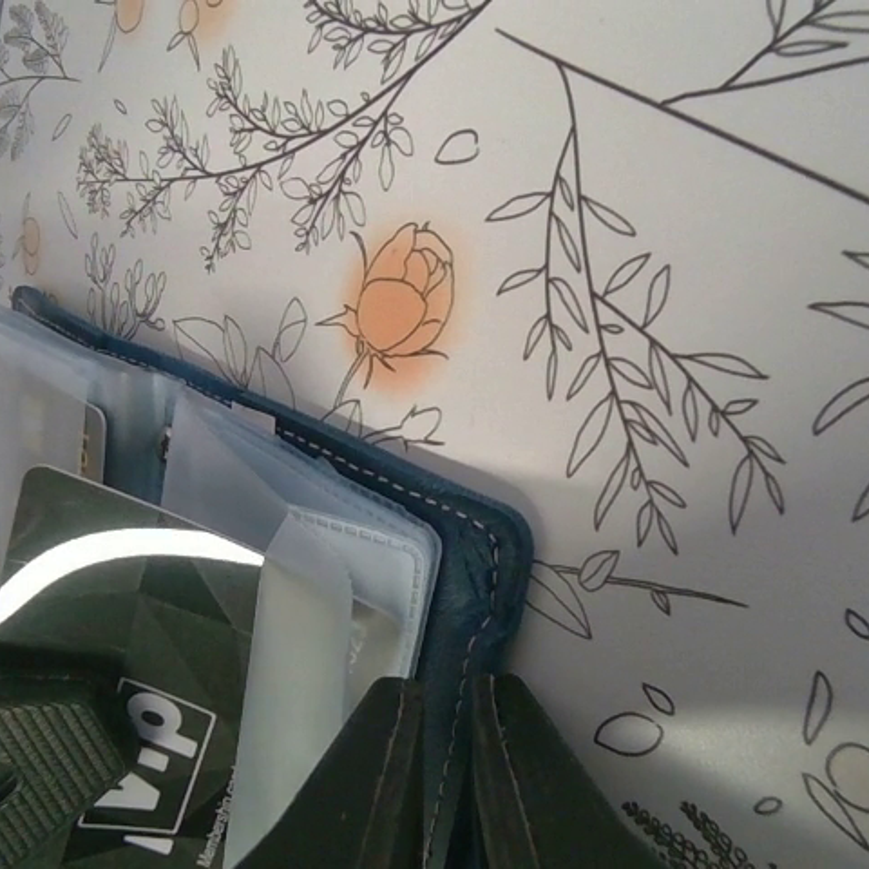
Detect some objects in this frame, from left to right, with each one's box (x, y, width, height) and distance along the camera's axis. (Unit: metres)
- blue card wallet: [13, 286, 519, 581]; 0.094 m
- grey card: [78, 404, 29, 79]; 0.141 m

